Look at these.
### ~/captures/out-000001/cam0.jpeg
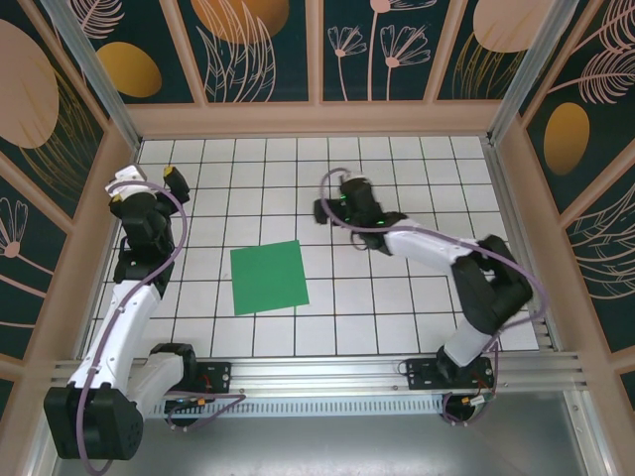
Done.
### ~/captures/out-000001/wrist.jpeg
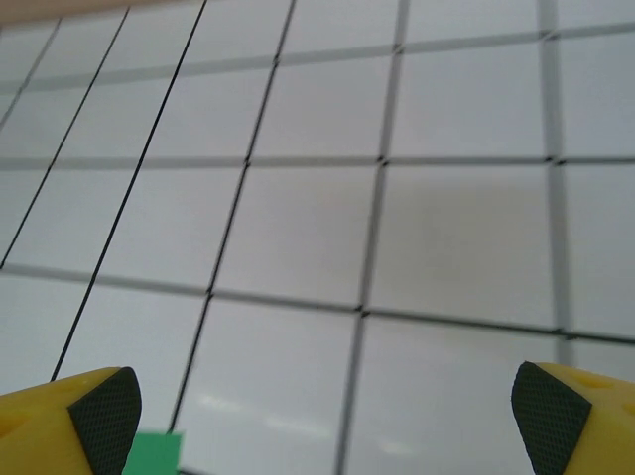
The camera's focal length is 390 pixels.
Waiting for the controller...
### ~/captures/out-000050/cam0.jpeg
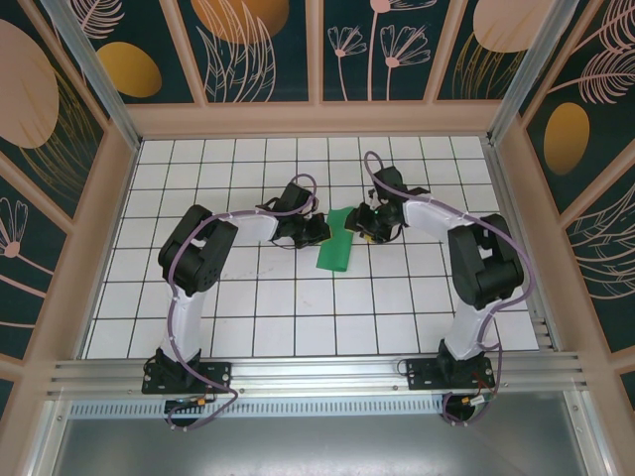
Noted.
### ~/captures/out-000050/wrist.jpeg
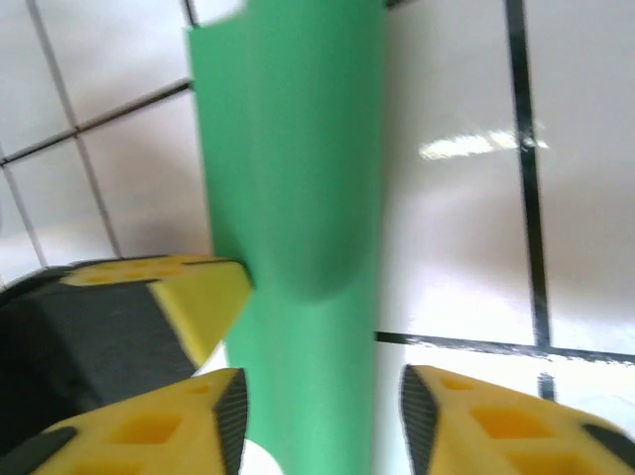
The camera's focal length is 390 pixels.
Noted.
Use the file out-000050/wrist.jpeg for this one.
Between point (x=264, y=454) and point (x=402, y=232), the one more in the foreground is point (x=402, y=232).
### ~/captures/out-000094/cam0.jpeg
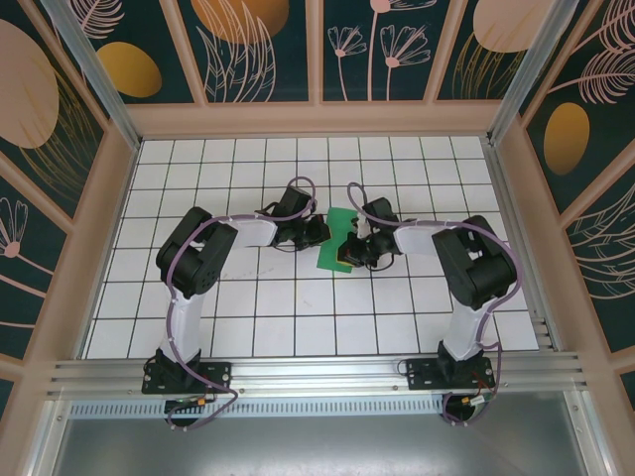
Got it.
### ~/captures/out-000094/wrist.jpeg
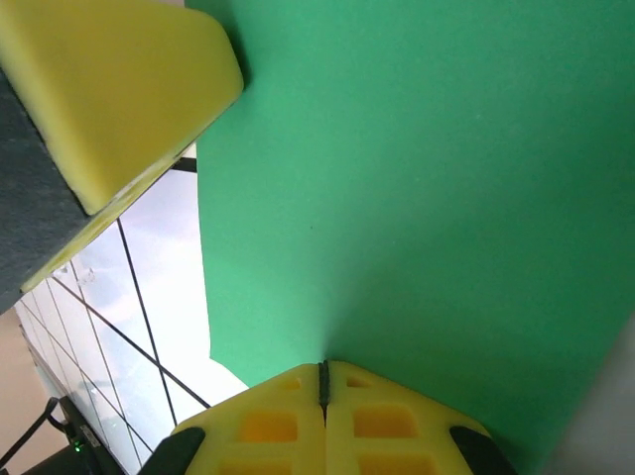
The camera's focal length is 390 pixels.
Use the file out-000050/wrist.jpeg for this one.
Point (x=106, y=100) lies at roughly 17.6 cm from the camera.
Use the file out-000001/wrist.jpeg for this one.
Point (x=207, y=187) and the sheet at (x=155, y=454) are 17.5 cm apart.
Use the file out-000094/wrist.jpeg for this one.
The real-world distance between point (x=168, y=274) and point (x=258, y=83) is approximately 8.7 cm.
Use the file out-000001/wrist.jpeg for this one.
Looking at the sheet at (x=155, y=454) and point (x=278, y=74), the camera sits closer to the sheet at (x=155, y=454).
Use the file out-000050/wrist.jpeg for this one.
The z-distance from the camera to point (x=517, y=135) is 9.5 cm.
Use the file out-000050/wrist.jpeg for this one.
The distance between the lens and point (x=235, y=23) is 12.7 cm.
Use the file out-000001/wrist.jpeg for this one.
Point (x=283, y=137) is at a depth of 28.7 cm.
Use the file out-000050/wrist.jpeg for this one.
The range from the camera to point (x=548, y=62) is 8.8 cm.
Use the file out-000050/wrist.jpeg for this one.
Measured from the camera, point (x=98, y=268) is 15.3 cm away.
